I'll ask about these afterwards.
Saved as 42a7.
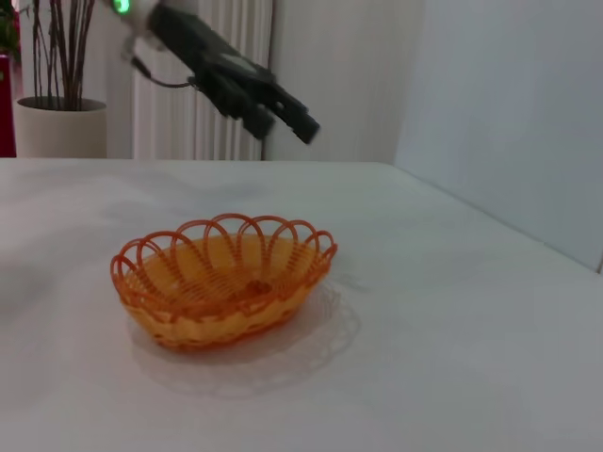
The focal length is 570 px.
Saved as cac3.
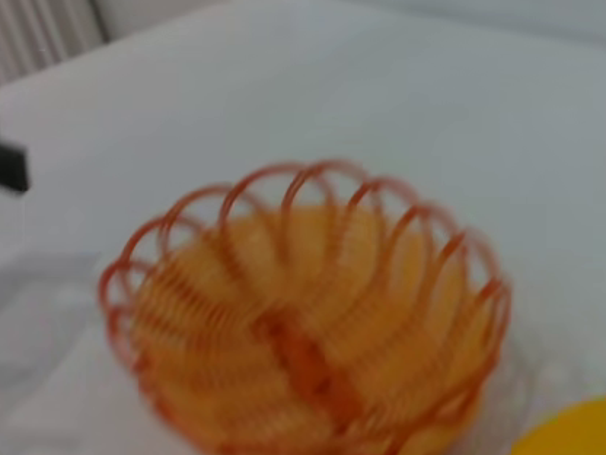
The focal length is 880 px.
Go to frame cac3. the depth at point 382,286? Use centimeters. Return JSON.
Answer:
{"value_cm": 36}
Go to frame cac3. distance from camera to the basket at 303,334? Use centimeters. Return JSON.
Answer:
{"value_cm": 35}
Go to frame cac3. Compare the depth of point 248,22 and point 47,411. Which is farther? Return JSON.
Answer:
{"value": "point 248,22"}
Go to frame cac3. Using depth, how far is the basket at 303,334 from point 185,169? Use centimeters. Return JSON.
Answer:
{"value_cm": 21}
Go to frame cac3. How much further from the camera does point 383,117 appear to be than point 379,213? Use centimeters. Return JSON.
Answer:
{"value_cm": 16}
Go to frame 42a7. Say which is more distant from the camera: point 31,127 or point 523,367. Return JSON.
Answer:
{"value": "point 31,127"}
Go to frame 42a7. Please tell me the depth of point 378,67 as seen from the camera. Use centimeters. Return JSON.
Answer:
{"value_cm": 124}
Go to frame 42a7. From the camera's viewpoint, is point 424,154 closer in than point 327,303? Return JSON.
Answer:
{"value": false}
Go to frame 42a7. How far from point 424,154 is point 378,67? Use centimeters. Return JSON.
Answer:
{"value_cm": 47}
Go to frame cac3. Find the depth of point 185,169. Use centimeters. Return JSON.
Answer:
{"value_cm": 53}
